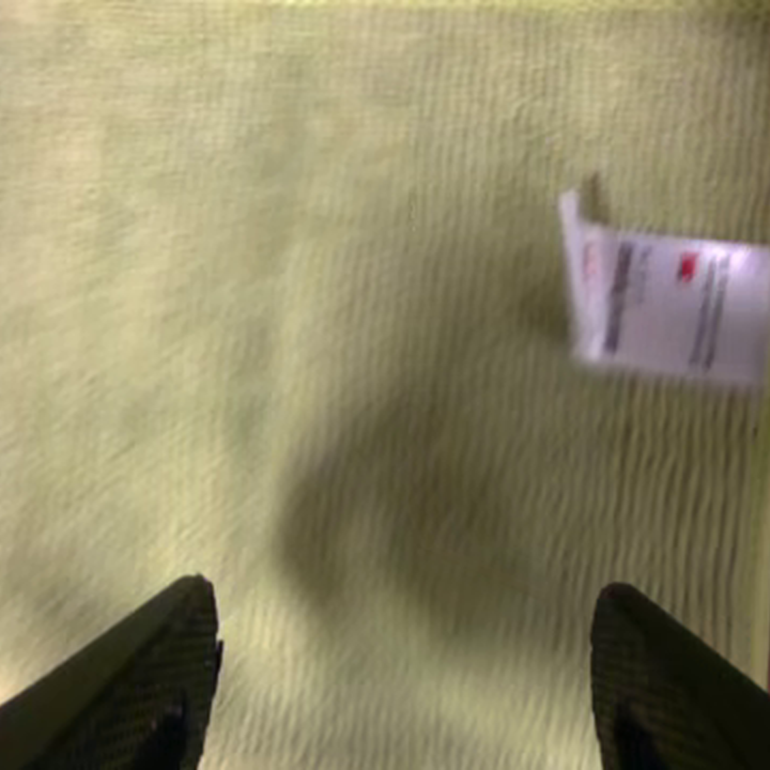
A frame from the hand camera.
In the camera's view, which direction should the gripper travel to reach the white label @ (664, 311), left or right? right
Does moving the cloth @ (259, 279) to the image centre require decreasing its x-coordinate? no
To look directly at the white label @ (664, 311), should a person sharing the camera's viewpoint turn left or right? right
